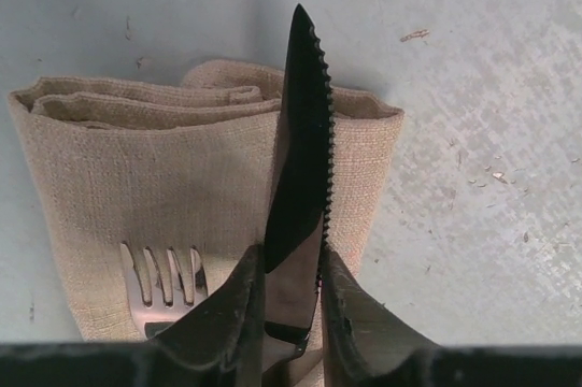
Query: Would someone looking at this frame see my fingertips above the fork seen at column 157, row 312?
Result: yes
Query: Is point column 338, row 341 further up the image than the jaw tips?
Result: no
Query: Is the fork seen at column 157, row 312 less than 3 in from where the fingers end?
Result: yes
